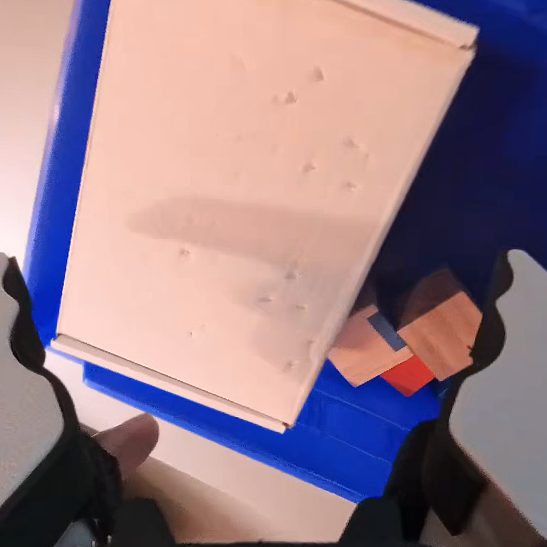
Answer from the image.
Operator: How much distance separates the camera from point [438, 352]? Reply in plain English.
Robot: Around 237 mm.
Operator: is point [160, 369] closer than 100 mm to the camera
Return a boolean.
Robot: False
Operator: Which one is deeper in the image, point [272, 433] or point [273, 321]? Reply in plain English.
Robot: The more distant is point [272, 433].
